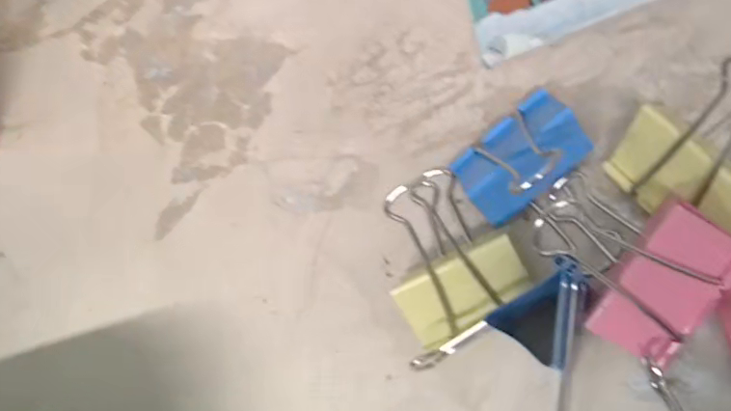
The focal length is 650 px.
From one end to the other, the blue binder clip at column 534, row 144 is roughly 51 millimeters.
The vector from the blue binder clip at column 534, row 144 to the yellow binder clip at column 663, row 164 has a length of 46 millimeters.
